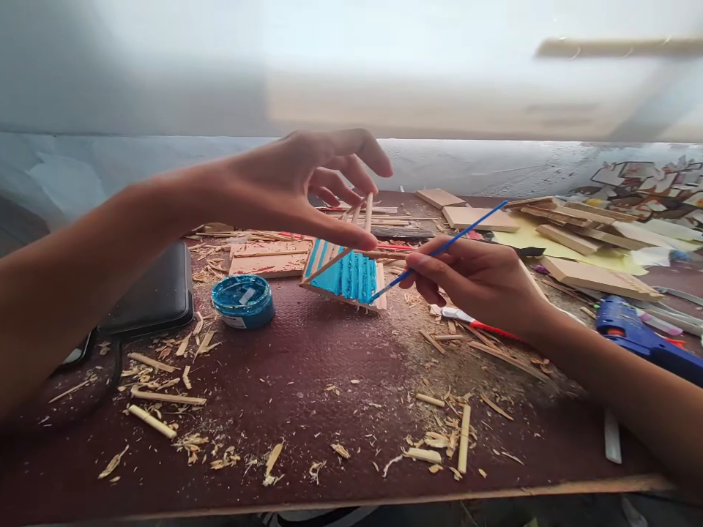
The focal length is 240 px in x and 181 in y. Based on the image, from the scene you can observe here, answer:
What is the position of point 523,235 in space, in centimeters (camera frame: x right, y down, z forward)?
(30.0, -6.7, 45.9)

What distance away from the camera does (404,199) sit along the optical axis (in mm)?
567

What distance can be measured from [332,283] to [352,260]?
0.189ft

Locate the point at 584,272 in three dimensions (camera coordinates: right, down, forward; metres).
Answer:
(0.304, 0.016, 0.353)

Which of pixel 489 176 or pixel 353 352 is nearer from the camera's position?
pixel 353 352

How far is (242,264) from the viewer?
0.292m

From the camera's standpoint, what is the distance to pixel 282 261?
0.307 meters

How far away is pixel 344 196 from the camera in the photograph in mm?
220

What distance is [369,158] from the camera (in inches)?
6.59

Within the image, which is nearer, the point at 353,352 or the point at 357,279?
the point at 353,352

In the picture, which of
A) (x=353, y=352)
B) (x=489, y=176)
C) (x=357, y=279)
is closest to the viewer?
(x=353, y=352)

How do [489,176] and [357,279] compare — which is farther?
[489,176]

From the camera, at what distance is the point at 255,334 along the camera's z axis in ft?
0.754

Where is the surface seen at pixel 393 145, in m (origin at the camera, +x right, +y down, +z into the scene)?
(0.088, -0.337, 0.521)

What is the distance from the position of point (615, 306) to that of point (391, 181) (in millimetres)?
486

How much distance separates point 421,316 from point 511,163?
0.617m

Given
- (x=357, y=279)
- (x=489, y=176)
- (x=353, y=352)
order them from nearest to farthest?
1. (x=353, y=352)
2. (x=357, y=279)
3. (x=489, y=176)

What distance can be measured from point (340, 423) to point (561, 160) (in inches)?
33.69

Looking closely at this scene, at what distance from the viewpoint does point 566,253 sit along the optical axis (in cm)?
42.1

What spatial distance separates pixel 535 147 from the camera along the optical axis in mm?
602

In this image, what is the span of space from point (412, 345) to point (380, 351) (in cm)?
3.4

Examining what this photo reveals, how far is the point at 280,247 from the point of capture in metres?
0.334

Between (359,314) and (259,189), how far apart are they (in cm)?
20.4
